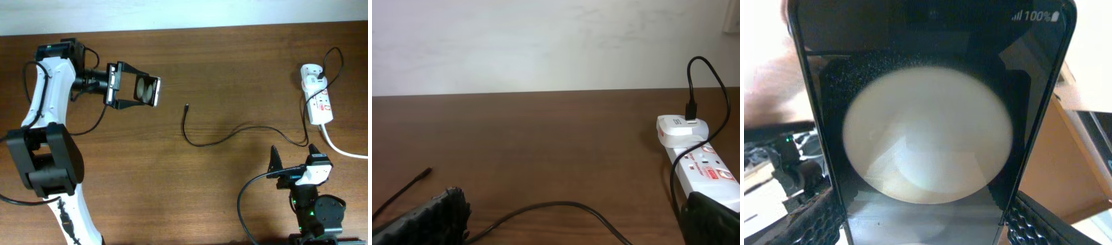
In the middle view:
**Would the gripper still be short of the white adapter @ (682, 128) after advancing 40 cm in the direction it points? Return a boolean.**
false

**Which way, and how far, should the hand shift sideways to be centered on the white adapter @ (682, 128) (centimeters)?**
right: 15.5 cm

